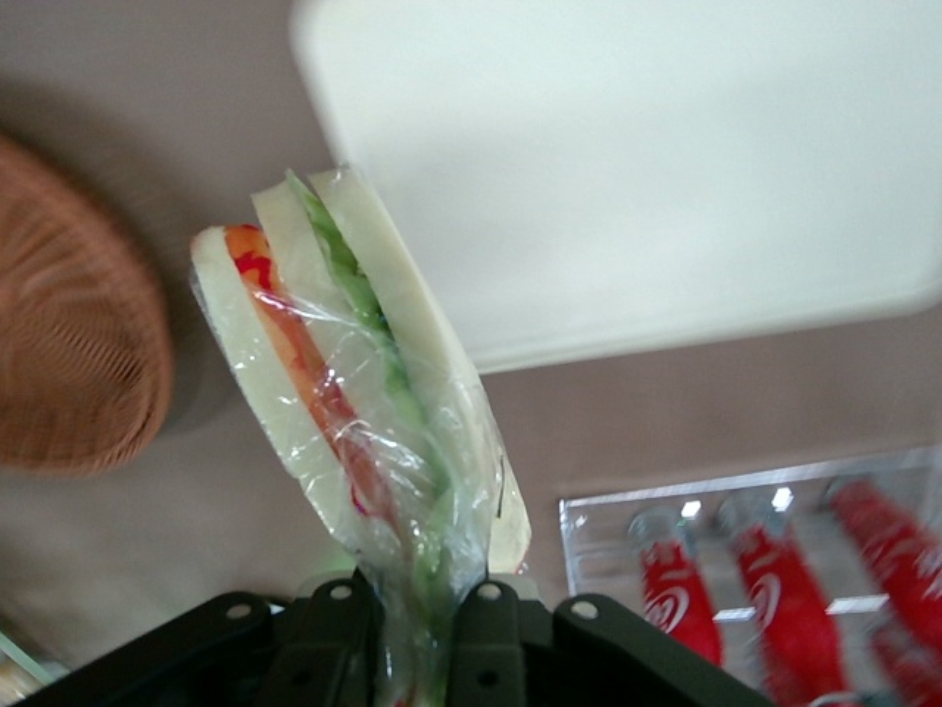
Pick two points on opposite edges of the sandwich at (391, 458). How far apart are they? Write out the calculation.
Physical size ≈ 10.4 cm
Edges: (272, 187), (457, 607)
Size in the image = √((457 − 272)² + (607 − 187)²) = 459 px
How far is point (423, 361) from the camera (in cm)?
12.0
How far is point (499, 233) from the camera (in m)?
0.387
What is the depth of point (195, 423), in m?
0.505
